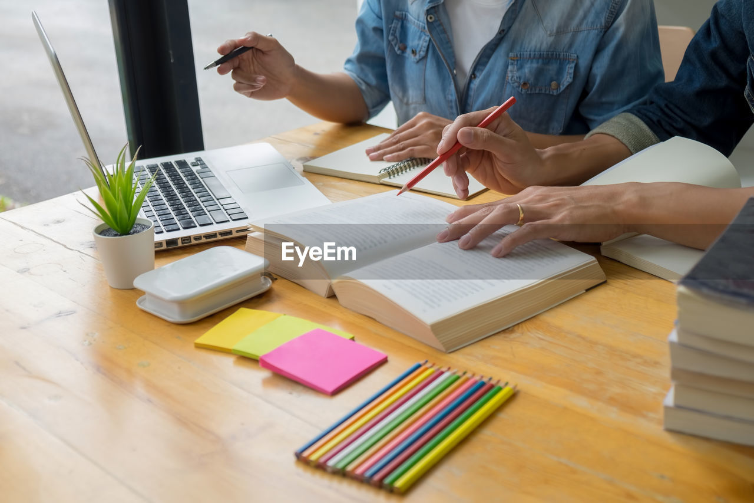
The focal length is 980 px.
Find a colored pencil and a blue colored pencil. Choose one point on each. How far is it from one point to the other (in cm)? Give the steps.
Colored pencil: at (363, 411), depth: about 74.3 cm
Blue colored pencil: at (358, 407), depth: about 74.9 cm
Gap across the image: about 0.5 cm
Depth gap = 74.9 - 74.3 = 0.6 cm
Total distance = sqrt(gap across the image^2 + depth gap^2) = sqrt(0.5^2 + 0.6^2) = 0.8 cm
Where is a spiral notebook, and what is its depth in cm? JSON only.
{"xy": [384, 169], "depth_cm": 117.7}
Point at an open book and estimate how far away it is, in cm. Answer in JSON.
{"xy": [420, 266], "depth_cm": 88.6}
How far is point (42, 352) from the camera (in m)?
0.820
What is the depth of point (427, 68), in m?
1.377
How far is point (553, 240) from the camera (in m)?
0.967
